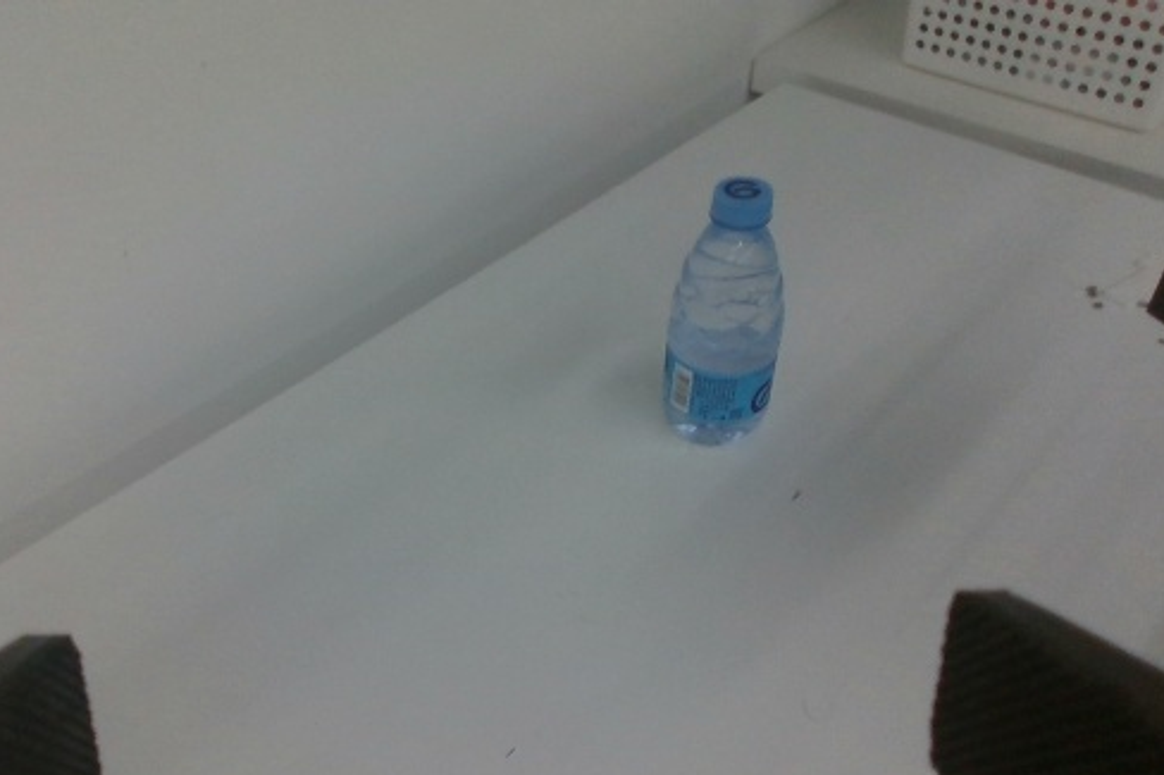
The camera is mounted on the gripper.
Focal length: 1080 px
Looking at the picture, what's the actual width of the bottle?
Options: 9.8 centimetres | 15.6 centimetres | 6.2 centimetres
6.2 centimetres
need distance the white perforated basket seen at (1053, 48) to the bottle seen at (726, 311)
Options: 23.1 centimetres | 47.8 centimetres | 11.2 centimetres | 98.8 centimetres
47.8 centimetres
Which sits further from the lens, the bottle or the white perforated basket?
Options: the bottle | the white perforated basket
the white perforated basket
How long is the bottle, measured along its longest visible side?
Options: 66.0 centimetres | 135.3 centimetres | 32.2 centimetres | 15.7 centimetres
15.7 centimetres
